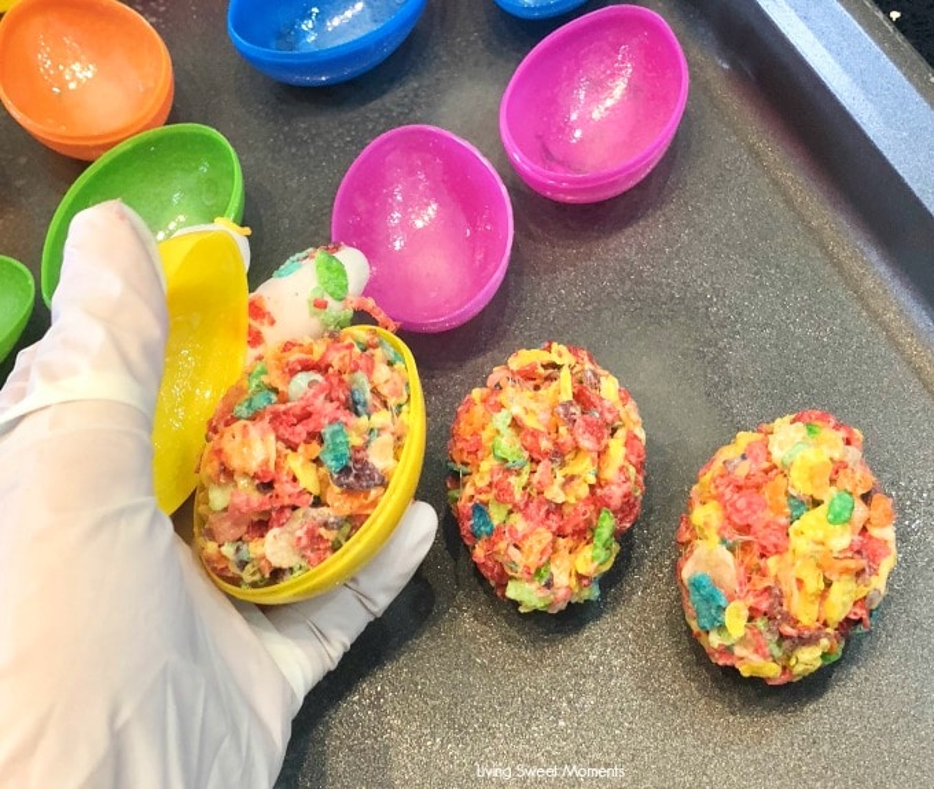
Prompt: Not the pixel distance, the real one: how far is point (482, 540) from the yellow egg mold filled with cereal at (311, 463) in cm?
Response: 4.3 centimetres or so.

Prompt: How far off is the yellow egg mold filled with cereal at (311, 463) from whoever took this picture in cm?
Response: Roughly 27.2 centimetres.

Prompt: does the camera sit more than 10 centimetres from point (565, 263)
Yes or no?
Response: Yes

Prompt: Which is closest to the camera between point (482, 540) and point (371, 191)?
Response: point (482, 540)

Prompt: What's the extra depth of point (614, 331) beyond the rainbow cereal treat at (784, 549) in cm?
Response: About 5.8 centimetres further away.

